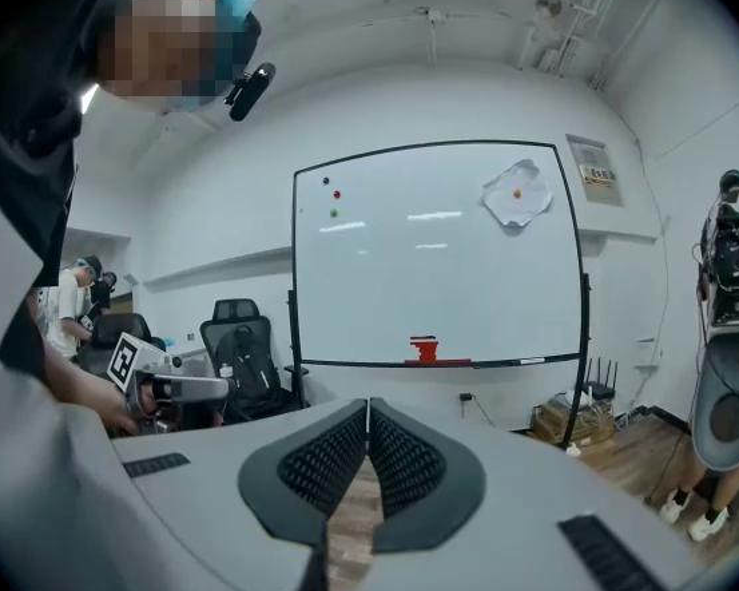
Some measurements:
1. Need to know the nearer one: point (x=404, y=115) or point (x=203, y=297).
point (x=404, y=115)
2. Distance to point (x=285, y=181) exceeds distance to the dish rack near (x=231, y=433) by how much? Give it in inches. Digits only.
not in the image
3. In the actual world, point (x=348, y=285) is how far from the whiteboard near (x=432, y=250)? Give it in inches. Digits only.
13.9
